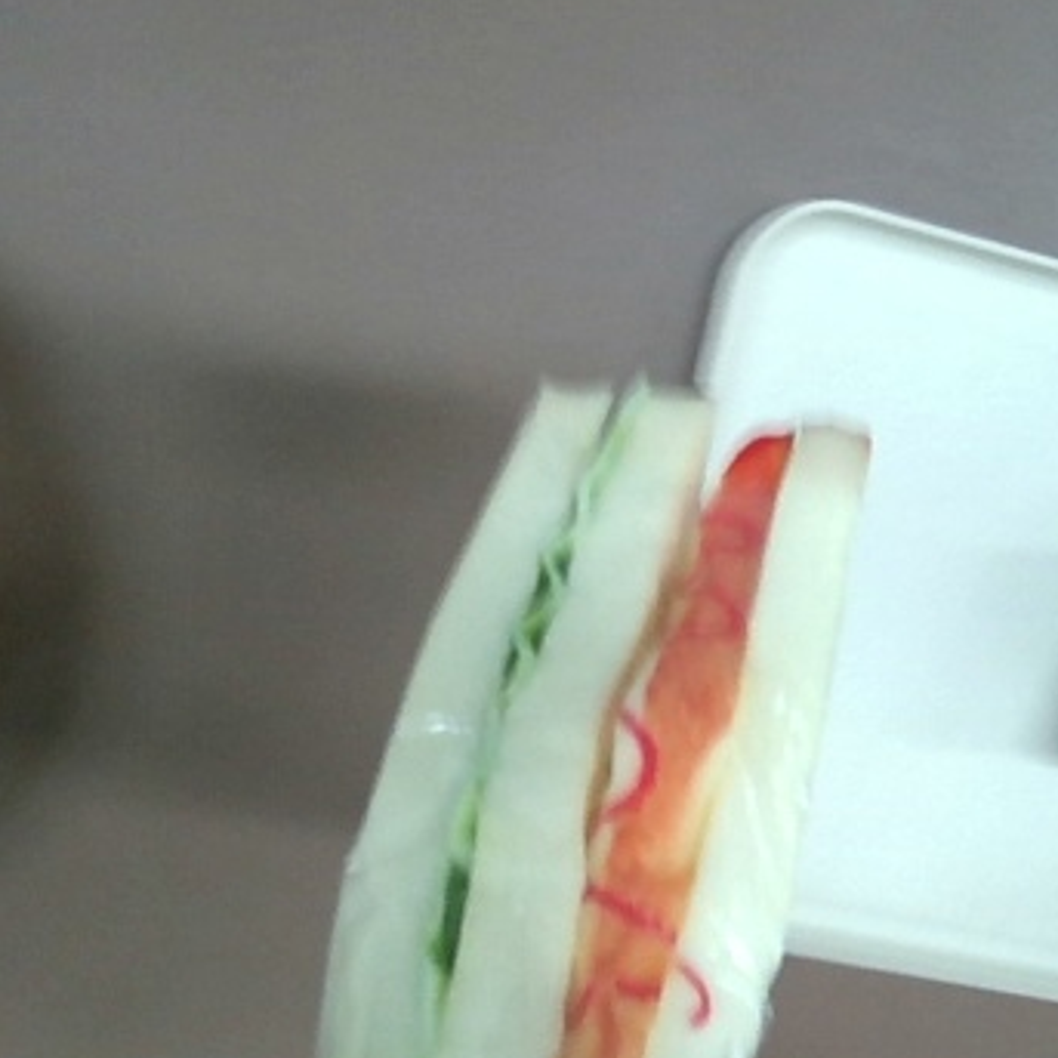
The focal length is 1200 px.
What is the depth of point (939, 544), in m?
0.42
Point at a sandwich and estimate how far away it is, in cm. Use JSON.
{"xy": [572, 865], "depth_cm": 12.6}
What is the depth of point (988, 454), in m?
0.41
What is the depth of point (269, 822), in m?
0.44
